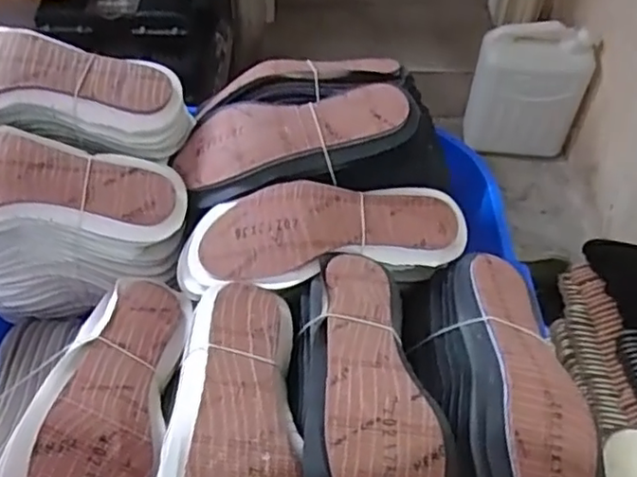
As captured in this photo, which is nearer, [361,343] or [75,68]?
[361,343]

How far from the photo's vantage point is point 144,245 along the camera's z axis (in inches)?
21.61

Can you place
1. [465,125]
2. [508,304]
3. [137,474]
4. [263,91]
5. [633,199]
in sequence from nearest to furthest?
[137,474] → [508,304] → [263,91] → [633,199] → [465,125]

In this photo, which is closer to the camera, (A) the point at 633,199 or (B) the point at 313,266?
(B) the point at 313,266

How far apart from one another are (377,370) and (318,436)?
0.061 m

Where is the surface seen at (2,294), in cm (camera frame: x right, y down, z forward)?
(-30.5, 5.4, 61.2)

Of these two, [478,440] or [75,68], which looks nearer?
[478,440]

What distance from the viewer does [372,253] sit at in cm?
53.5

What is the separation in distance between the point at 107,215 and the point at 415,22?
1.507 m

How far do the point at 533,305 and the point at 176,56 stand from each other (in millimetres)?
797

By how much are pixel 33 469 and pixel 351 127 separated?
0.353 metres

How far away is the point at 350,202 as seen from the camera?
0.540 metres

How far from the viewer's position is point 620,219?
1356mm

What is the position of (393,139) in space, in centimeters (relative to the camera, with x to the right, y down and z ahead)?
(6.6, -8.6, 55.3)

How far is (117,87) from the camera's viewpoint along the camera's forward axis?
1.779ft

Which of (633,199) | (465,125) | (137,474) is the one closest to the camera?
(137,474)

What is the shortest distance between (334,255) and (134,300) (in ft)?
0.540

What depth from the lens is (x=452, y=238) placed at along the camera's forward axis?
55.8 cm

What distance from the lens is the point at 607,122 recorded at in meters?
1.397

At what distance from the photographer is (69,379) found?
0.433 metres

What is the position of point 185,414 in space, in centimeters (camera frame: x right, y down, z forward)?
(-8.7, 11.5, 41.3)

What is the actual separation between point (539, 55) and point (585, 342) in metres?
0.682

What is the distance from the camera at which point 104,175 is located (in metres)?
0.531
